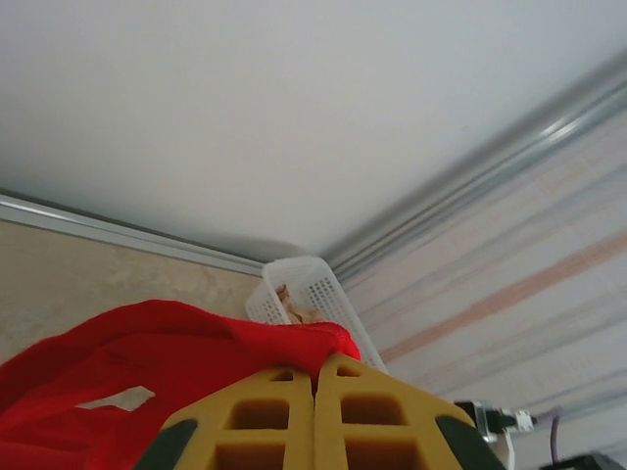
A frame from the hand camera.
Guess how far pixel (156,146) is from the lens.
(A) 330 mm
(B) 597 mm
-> B
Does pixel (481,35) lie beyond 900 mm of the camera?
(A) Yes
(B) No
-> B
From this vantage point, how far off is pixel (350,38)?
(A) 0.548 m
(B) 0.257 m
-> A
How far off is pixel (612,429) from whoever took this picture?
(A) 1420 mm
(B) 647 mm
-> B
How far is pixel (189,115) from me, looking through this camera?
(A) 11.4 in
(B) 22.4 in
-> B
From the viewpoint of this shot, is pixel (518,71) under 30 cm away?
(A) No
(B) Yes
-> A
